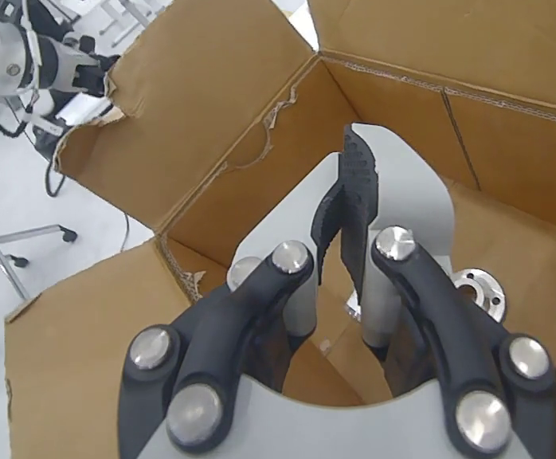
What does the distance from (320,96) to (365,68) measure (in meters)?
0.07

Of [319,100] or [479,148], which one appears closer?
[479,148]

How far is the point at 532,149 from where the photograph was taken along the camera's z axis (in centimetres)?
23.4

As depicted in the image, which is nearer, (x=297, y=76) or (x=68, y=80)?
(x=297, y=76)

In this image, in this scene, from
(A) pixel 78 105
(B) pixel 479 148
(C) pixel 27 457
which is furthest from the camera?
(A) pixel 78 105

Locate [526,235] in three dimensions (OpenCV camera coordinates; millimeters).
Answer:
(218, 10, 315)

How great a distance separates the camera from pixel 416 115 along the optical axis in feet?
1.05

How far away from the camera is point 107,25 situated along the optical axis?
12.359 feet

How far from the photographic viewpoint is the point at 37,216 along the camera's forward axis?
2.44m

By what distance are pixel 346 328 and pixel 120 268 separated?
209 millimetres

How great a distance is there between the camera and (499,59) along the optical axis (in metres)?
0.20

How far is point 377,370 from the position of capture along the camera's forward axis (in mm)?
358

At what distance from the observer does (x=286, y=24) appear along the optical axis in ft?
1.08

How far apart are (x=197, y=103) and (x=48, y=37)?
0.20 meters

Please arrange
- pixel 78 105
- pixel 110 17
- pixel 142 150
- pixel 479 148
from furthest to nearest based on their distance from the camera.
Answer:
1. pixel 110 17
2. pixel 78 105
3. pixel 142 150
4. pixel 479 148

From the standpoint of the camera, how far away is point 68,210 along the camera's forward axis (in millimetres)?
2280

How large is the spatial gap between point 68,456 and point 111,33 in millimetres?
4163

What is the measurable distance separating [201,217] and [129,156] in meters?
0.08

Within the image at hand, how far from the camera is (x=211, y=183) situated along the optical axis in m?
0.36

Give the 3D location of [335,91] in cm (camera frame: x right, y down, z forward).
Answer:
(5.4, -14.1, 38.1)

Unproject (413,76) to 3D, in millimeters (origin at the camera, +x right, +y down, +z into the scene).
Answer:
(101, -117, 273)

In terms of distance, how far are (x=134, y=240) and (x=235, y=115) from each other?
1584mm
